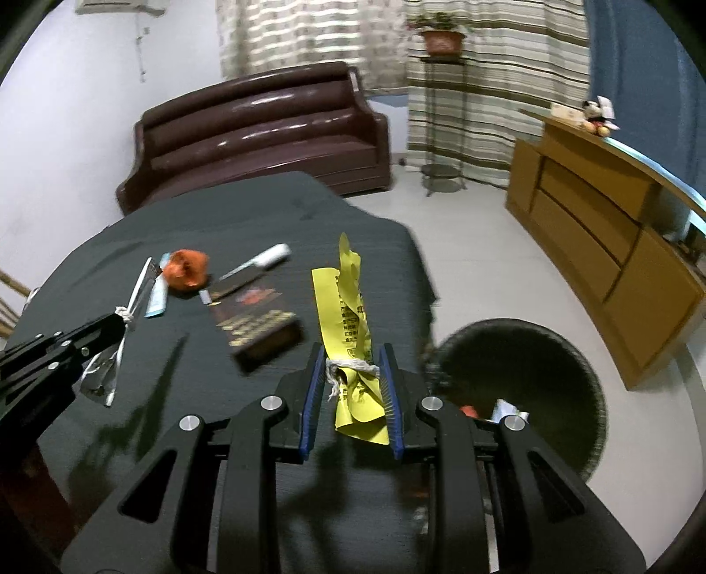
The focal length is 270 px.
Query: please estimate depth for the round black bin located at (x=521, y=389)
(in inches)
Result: 12.3
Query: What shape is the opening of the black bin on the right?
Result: The opening of the bin is round.
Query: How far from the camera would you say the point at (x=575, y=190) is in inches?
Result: 30.9
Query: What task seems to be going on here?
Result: Clearing trash off a table
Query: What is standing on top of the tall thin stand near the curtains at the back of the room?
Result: It is a potted plant.
